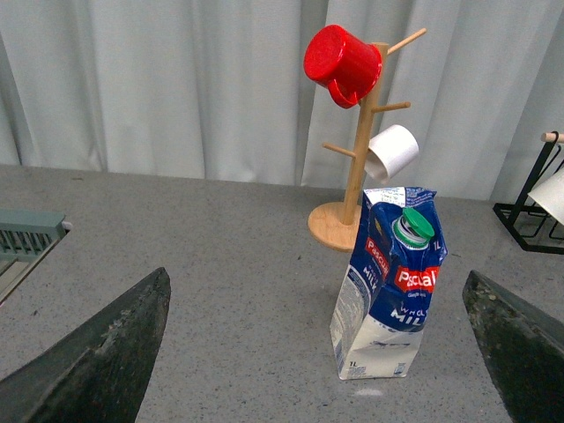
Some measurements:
**Is the red mug positioned to the left or right of the gripper in this frame? Return JSON.**
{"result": "right"}

**Forward gap along the tool axis between gripper tips and the red mug, in inches? Return JSON.**
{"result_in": 13.7}

